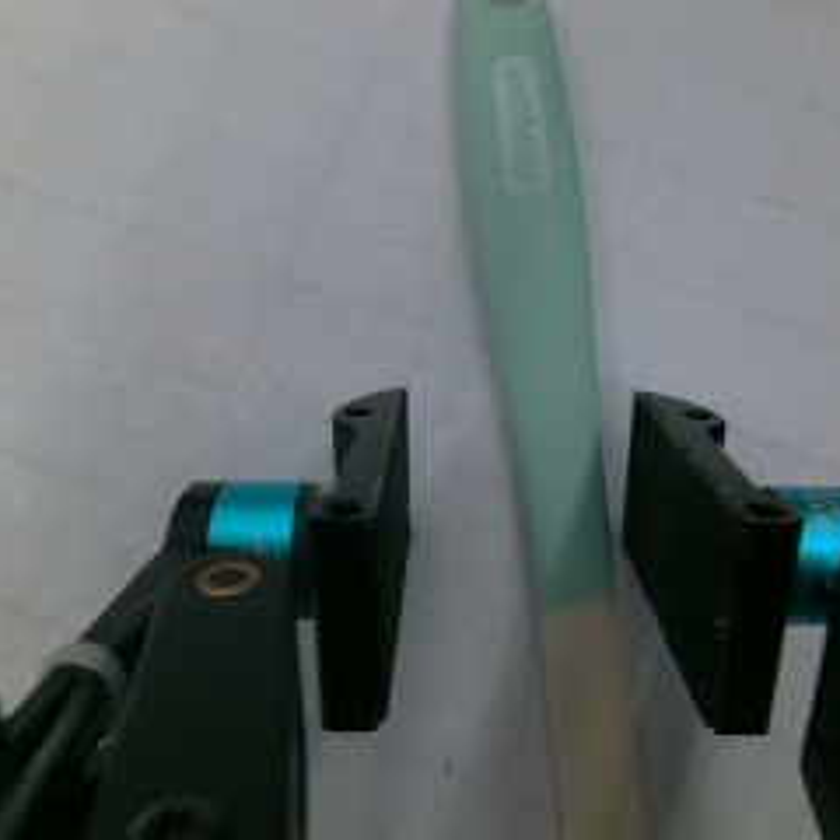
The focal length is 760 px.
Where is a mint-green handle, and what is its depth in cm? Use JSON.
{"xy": [526, 222], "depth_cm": 11.7}
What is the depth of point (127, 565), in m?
0.109
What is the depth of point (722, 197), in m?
0.125
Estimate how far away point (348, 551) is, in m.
0.070
